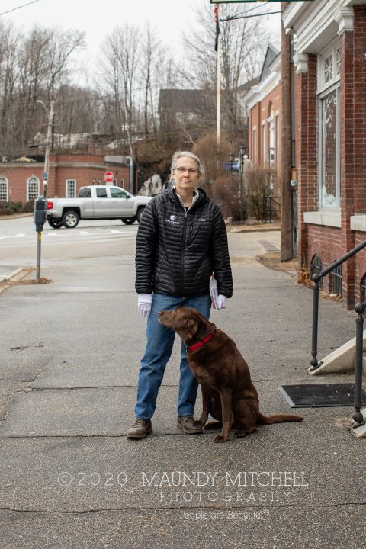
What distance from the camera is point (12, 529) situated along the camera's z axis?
3.86m

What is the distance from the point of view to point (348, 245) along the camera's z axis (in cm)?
1102

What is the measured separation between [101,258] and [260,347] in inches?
521

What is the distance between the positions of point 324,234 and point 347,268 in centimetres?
193

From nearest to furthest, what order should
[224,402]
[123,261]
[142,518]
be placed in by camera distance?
[142,518]
[224,402]
[123,261]

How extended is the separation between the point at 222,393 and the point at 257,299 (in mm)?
7369

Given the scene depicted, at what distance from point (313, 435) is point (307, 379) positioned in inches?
68.6

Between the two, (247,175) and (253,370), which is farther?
(247,175)

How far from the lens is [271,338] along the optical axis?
9055 mm

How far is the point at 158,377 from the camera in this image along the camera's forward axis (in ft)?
17.8

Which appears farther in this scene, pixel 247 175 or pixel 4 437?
pixel 247 175

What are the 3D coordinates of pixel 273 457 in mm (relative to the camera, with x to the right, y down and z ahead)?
(576, 1169, 4859)

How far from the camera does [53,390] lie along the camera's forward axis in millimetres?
6891

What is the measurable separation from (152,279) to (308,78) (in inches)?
364

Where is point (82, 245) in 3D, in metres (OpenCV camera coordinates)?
(-3.38, -0.96, 25.72)

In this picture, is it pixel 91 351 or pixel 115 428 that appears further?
pixel 91 351

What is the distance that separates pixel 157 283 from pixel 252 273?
11210 mm

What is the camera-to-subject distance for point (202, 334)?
5113mm

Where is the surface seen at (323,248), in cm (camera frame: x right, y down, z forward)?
(237, -43, 1284)

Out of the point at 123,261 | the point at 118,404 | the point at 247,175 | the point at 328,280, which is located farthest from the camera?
the point at 247,175

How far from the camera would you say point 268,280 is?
15.0 meters

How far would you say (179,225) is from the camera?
530 cm

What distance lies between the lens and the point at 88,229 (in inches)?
1419
